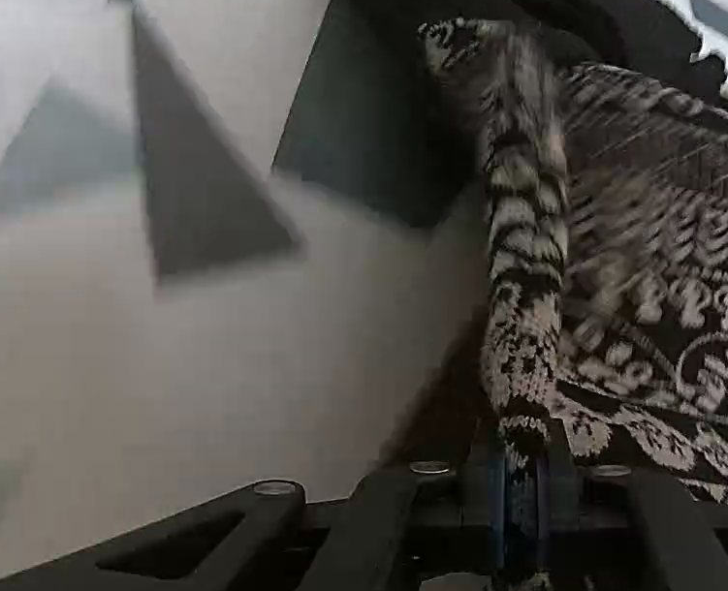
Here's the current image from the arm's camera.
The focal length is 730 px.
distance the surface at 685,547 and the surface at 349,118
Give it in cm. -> around 22.8 centimeters
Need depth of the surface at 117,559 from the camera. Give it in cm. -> around 8.1 centimeters
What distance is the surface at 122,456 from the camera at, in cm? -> around 17.5 centimeters
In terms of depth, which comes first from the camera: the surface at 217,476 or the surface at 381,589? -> the surface at 381,589
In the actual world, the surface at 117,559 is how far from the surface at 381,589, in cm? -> around 3.3 centimeters
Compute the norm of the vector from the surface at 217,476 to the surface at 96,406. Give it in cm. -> around 3.6 centimeters
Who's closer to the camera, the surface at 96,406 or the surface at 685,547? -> the surface at 685,547
